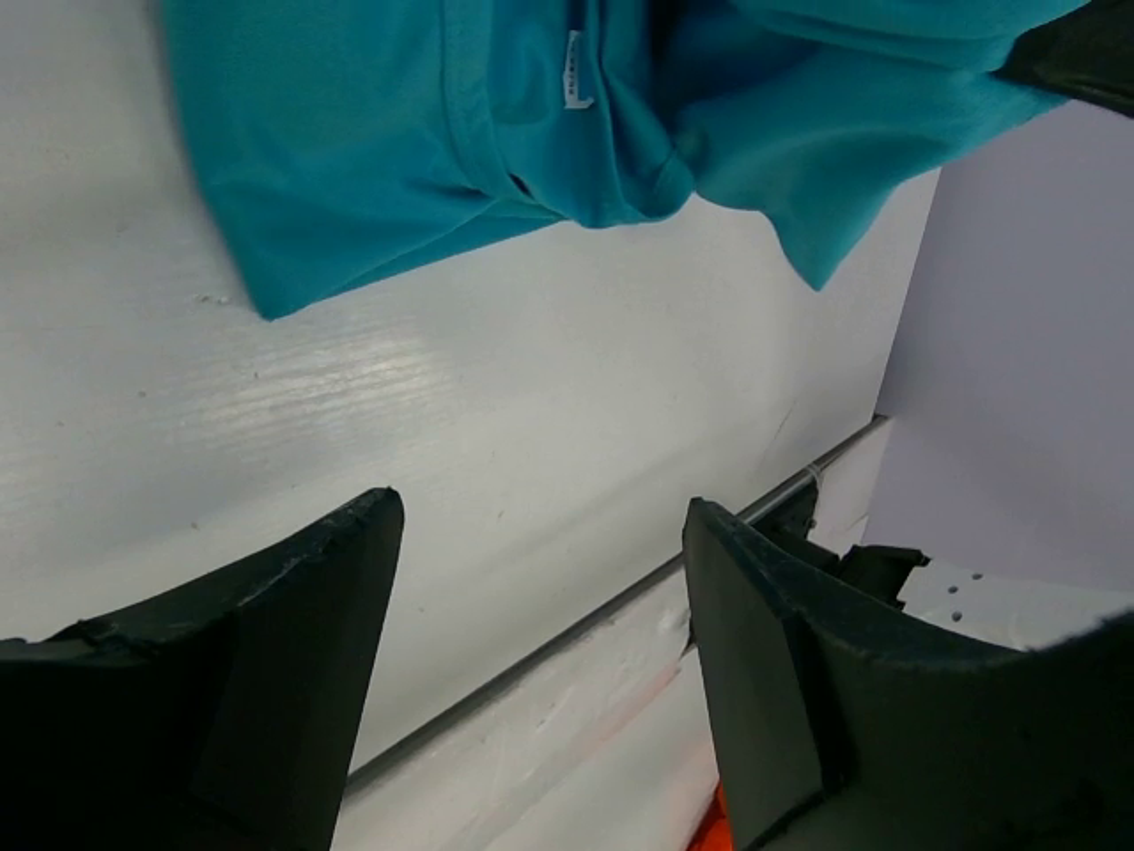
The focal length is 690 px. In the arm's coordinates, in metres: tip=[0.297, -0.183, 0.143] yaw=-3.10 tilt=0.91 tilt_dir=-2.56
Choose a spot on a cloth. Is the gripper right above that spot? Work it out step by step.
Cloth: pixel (372, 140)
Going straight down, the gripper lands at: (256, 358)
Gap right in the image ≈ 0.037 m
Gap up in the image ≈ 0.067 m
Image right, in the arm's axes = (cos(yaw), sin(yaw)) = (cos(-3.10), sin(-3.10)) = (-0.999, -0.042)
Image up, in the arm's axes = (-sin(yaw), cos(yaw)) = (0.042, -0.999)
Move = gap right × image right + gap up × image up = 0.037 × (-0.999, -0.042) + 0.067 × (0.042, -0.999) = (-0.034, -0.068) m
Goal = tip + move = (0.297, -0.183) + (-0.034, -0.068) = (0.263, -0.251) m
Length of the move = √((-0.034)² + (-0.068)²) = 0.076 m
Lined up (within 0.02 m)? 0.076 ≥ 0.02, so no
